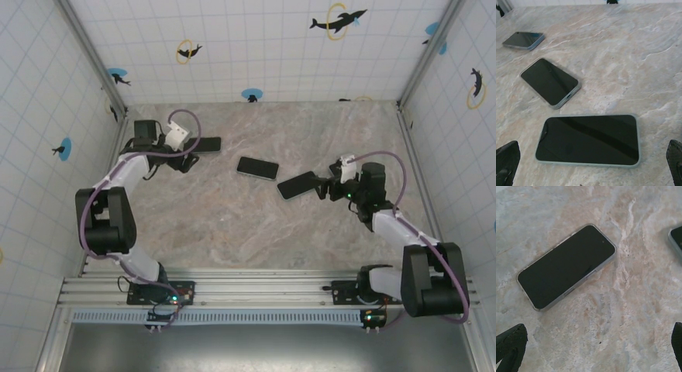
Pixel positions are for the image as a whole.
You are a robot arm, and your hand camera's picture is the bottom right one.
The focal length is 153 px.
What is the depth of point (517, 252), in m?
0.256
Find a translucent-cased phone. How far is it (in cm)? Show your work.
Location: (566, 265)
Endpoints: (527, 296), (606, 237)
Apparent size = √((606 - 527)² + (296 - 237)²) = 99 px
True size ≈ 14.9 cm
Distance from the camera = focal length · true size / apparent size = 153 · 14.9 / 99 = 23.0 cm
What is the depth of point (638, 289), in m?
0.221
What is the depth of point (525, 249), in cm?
25.7
